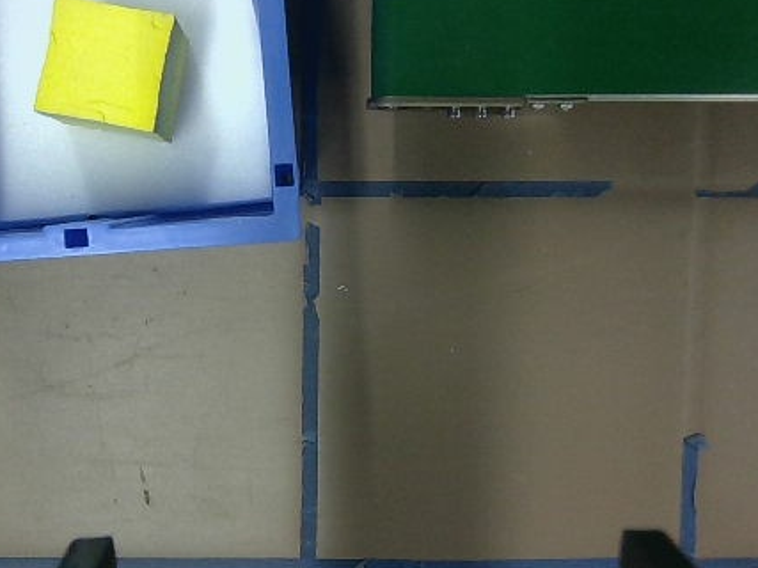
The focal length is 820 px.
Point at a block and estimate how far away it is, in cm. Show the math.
Position in the image: (118, 57)
Edges: (103, 122), (125, 7)
Apparent size = sqrt((125 - 103)**2 + (122 - 7)**2) = 117 px
Actual size ~ 5.7 cm
Distance = focal length * actual size / apparent size = 820 * 5.7 / 117 = 39.9 cm
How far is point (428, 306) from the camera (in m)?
0.507
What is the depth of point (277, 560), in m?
0.519
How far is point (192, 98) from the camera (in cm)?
46.4
